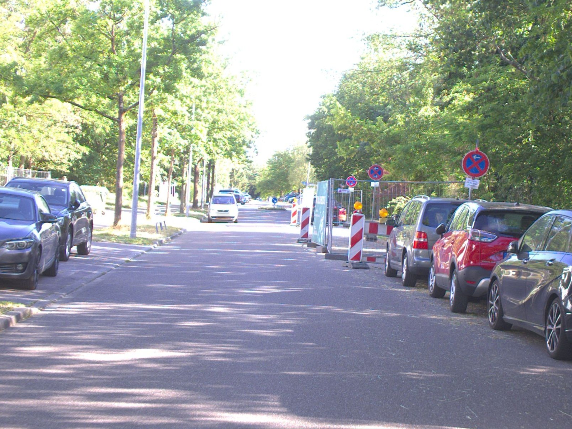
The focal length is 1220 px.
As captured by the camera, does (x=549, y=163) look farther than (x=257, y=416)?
Yes

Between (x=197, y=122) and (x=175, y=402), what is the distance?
56201 millimetres

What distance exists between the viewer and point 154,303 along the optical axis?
16.9 meters

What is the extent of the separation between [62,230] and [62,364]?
8.75m

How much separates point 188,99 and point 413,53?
9468 mm

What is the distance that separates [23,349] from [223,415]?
3.78m

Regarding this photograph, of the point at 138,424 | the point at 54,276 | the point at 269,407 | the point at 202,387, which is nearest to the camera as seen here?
the point at 138,424

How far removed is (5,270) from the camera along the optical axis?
1718 centimetres

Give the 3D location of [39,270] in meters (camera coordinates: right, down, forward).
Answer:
(-3.51, 0.79, 17.47)

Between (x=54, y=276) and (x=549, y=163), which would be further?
(x=549, y=163)

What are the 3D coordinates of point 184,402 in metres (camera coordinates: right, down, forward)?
(-0.75, 1.38, 9.11)

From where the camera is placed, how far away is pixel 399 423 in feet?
27.5

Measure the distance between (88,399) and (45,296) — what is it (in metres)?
8.18

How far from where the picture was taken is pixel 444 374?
10917 mm

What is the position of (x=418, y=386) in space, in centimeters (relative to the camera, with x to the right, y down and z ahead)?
(108, 141, 1007)

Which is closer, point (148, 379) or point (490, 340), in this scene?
point (148, 379)

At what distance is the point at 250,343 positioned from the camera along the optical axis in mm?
12665

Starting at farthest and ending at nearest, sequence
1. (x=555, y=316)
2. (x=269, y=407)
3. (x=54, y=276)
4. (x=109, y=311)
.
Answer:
(x=54, y=276), (x=109, y=311), (x=555, y=316), (x=269, y=407)

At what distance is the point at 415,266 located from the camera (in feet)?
72.4

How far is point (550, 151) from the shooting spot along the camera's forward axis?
26.4m

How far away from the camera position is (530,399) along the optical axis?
976cm

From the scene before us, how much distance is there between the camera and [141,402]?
9.06 m

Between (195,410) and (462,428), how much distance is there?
74.3 inches
